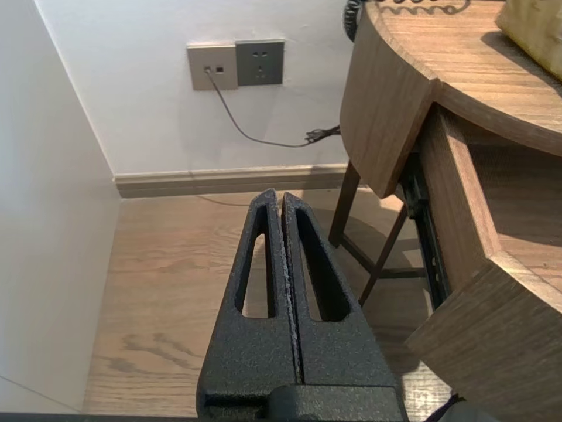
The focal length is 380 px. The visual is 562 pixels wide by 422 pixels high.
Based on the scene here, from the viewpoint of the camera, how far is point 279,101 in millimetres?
742

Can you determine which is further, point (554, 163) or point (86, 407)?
point (86, 407)

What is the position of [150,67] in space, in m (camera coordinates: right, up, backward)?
(-0.231, 0.252, -0.644)

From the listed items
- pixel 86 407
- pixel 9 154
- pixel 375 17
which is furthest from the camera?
pixel 86 407

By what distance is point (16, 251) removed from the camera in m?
0.470

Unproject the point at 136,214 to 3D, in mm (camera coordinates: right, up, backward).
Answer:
(-344, -8, -864)

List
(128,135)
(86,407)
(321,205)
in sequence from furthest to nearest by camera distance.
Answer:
(321,205) > (128,135) > (86,407)

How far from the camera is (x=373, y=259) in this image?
832 millimetres

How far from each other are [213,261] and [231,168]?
0.722 ft

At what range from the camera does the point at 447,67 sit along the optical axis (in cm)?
31.8

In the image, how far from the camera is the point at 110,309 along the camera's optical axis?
0.719 m

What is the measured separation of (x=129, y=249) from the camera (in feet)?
2.635

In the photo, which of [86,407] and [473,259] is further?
[86,407]

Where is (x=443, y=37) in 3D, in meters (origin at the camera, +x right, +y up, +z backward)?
(0.143, 0.154, -0.347)

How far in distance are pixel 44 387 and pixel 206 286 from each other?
330 millimetres

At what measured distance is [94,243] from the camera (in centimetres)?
71.6

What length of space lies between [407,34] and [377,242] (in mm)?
566

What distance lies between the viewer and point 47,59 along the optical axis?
560 mm

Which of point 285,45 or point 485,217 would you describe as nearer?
point 485,217

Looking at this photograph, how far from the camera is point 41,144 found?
0.537 m

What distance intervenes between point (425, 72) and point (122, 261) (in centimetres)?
69.5

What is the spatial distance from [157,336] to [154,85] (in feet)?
1.537

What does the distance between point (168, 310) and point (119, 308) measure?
0.332ft
